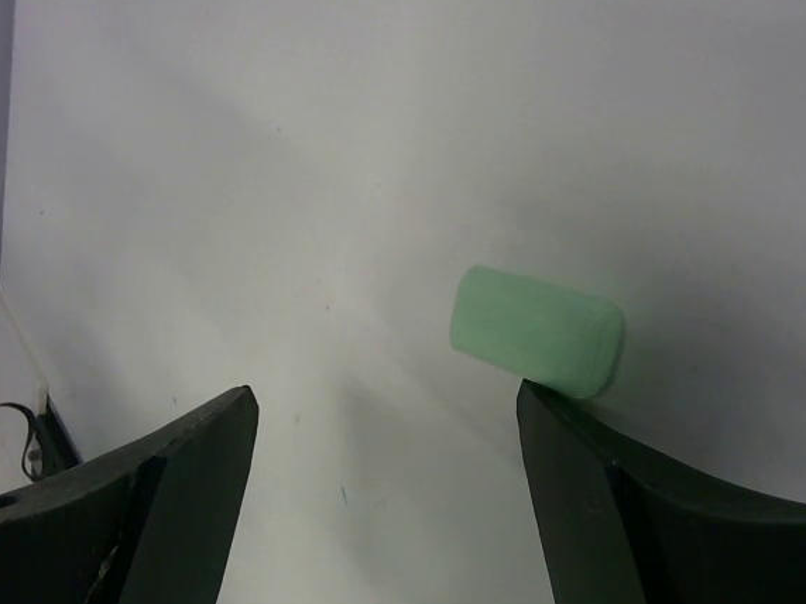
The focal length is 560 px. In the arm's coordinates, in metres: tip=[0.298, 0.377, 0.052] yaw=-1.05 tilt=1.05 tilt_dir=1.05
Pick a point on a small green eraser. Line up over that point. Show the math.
Small green eraser: at (555, 335)
Where the gripper would land: (444, 386)
Gap right in the picture ≈ 0.039 m
Gap up in the picture ≈ 0.017 m
Picture right, in the arm's axes = (cos(yaw), sin(yaw)) = (cos(-1.05), sin(-1.05)) = (0.498, -0.867)
Picture up, in the arm's axes = (-sin(yaw), cos(yaw)) = (0.867, 0.498)
Move = gap right · picture right + gap up · picture up = 0.039 · (0.498, -0.867) + 0.017 · (0.867, 0.498) = (0.034, -0.025) m
Target = tip + move = (0.298, 0.377) + (0.034, -0.025) = (0.332, 0.352) m
Length of the move = √(0.034² + (-0.025)²) = 0.042 m
Already lined up (within 0.02 m)? 0.042 ≥ 0.02, so no
